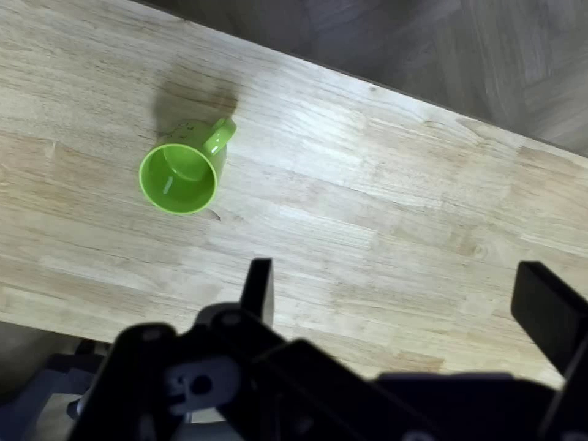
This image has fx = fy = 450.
Please give distance of the surface at 206,228 from the mug at 180,174. (Unit: inches) Leave out the unit.
3.6
Tell me if the surface at 467,288 is farther away than the mug at 180,174. (Y/N)
Y
Find the distance between the surface at 351,111 and the surface at 394,113. (Unit: inches) Leave out the unit.
2.1
I want to know how far the surface at 351,111 is from the camera. (Unit: inches) Leave out the unit.
22.1
What's the distance to the surface at 53,101 from the camera position (inches)? Leave out the unit.
21.9
how far is it the surface at 467,288 to the surface at 535,149
(Unit: inches) Leave out the unit.
9.2
Distance between the surface at 66,50 and the surface at 53,101 please
(Unit: inches) Leave out the unit.
2.6
